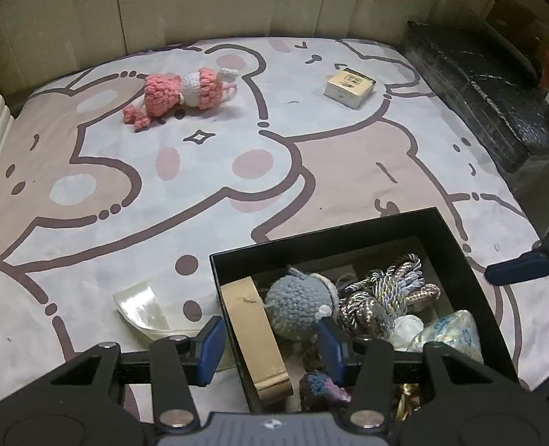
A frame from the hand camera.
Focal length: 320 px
What distance is the grey crochet toy near column 294, row 305 from the camera at?
A. 6.8 cm
B. 21.1 cm
C. 12.0 cm
D. 37.3 cm
Answer:
B. 21.1 cm
The pink crochet toy near column 181, row 91 and the spot at column 237, row 61: how much farther off is the second one?
A. 15.5 cm
B. 6.9 cm
C. 10.3 cm
D. 23.2 cm
Answer:
C. 10.3 cm
how far away is the black box near column 329, row 238 from the camera in this shot
A. 74.2 cm
B. 42.4 cm
C. 129.7 cm
D. 24.3 cm
Answer:
D. 24.3 cm
Work out how far the spot at column 284, row 152 is from the camera's viewpoint.
A. 36.4 cm
B. 19.4 cm
C. 68.3 cm
Answer:
A. 36.4 cm
What is the range offset of the mat near column 316, row 158 behind the spot at column 115, row 329?
A. 13.1 cm
B. 7.4 cm
Answer:
A. 13.1 cm
What's the straight distance from the pink crochet toy near column 181, row 91 over to the small cream box near column 349, row 85?
A. 11.0 cm
B. 23.5 cm
C. 50.0 cm
D. 106.6 cm
Answer:
B. 23.5 cm
